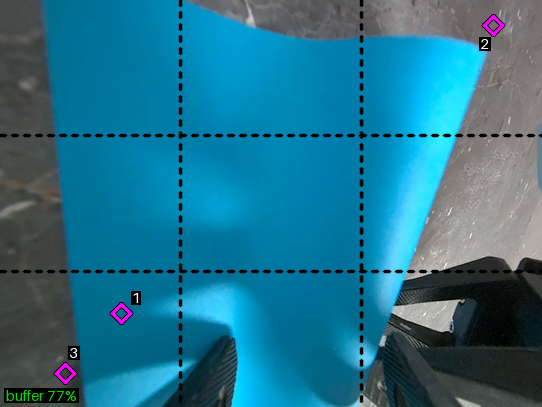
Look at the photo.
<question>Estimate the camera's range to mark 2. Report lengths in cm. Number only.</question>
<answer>13.3</answer>
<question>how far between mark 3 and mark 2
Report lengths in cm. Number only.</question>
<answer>23.2</answer>
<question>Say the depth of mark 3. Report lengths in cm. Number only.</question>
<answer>7.3</answer>
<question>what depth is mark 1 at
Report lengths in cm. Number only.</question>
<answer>7.3</answer>
